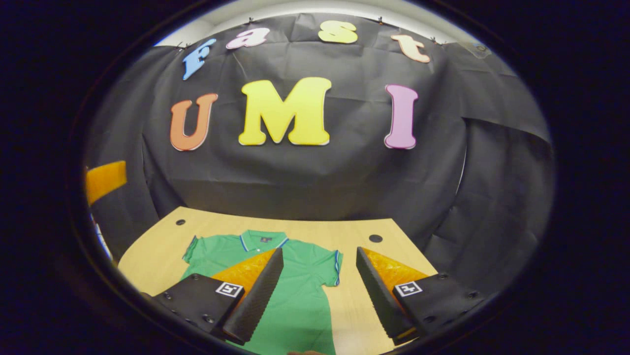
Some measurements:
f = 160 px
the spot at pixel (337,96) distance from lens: 500 millimetres
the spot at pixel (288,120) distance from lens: 527 millimetres
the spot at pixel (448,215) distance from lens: 604 millimetres
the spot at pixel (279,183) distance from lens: 595 millimetres
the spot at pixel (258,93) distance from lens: 493 millimetres
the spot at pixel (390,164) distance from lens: 575 millimetres
